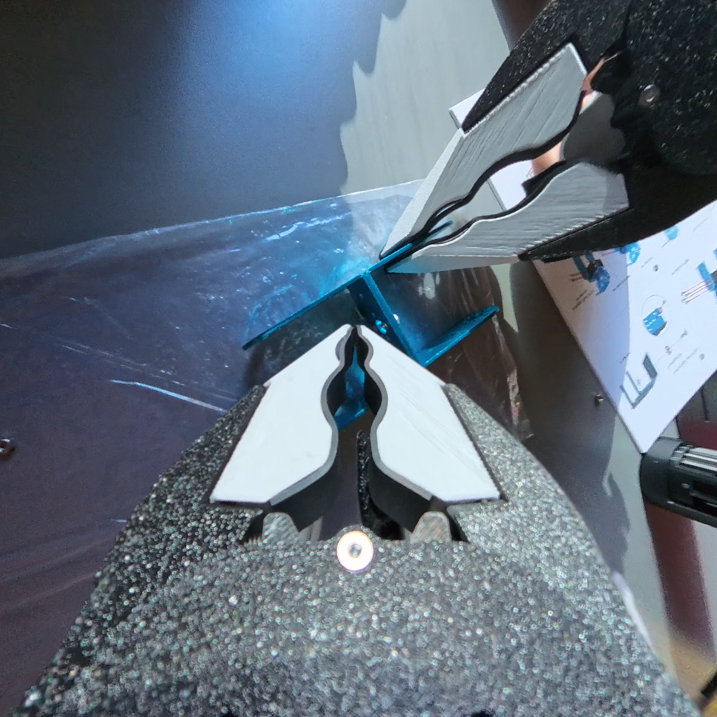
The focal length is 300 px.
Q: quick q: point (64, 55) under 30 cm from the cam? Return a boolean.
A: true
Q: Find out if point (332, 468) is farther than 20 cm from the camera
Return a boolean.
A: false
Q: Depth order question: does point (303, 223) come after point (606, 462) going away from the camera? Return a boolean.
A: false
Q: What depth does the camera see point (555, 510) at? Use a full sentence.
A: From the viewpoint of this photo, point (555, 510) is 6.1 cm away.
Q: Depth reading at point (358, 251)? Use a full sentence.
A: Relative to the camera, point (358, 251) sits at a depth of 16.8 cm.
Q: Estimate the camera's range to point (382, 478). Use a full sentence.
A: In camera coordinates, point (382, 478) has a depth of 7.0 cm.
